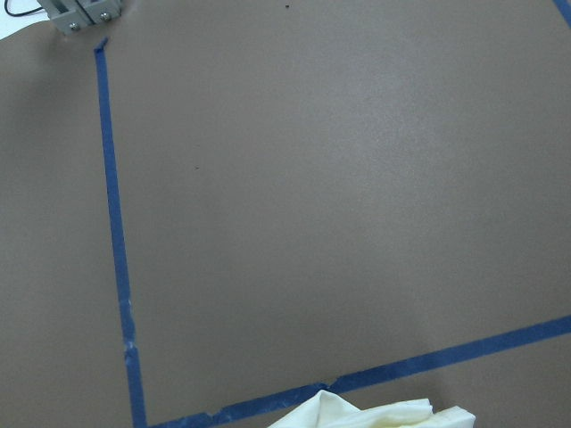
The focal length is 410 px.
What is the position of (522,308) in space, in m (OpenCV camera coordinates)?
(0.152, 0.062, 0.266)

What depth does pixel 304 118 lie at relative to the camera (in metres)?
0.340

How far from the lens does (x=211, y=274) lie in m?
0.307

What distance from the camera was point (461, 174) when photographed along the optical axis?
303mm

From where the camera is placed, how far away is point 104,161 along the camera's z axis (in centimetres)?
35.7

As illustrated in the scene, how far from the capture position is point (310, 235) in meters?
0.306

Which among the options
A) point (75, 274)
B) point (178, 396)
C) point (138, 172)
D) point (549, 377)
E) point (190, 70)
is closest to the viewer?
point (549, 377)

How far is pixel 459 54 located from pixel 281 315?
252 mm

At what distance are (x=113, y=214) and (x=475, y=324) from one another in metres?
0.283

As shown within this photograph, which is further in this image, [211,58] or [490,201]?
[211,58]

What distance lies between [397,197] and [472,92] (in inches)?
4.21

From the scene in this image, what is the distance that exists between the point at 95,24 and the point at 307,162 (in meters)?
0.269

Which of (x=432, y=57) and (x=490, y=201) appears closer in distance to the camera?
(x=490, y=201)

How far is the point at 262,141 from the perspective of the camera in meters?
0.339

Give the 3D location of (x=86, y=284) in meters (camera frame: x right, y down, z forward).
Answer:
(-0.156, 0.056, 0.321)

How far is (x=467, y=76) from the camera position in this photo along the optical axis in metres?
0.329

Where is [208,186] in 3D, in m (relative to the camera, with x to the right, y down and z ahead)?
(-0.063, -0.021, 0.333)

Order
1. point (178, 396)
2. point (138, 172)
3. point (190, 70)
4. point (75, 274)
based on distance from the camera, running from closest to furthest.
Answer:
point (178, 396), point (75, 274), point (138, 172), point (190, 70)

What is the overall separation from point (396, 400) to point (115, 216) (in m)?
0.252

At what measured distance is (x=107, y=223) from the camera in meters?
0.336

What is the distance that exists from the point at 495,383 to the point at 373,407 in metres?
0.076

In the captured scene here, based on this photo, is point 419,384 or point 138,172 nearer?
point 419,384

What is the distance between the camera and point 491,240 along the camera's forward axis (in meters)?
0.284
